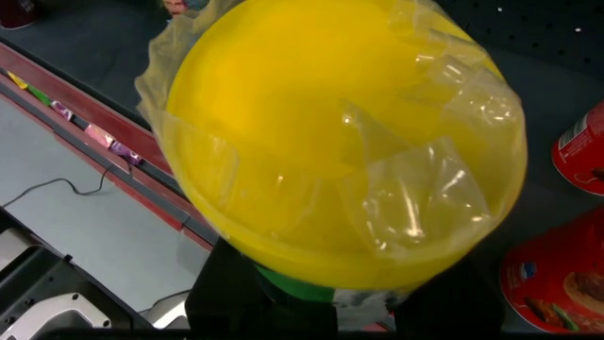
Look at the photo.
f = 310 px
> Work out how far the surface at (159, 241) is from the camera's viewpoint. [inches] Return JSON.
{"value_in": 48.2}
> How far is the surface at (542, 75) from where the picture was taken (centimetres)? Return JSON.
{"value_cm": 32.7}
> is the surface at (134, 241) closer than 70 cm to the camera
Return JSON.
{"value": false}
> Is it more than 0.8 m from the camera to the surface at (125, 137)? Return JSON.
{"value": false}
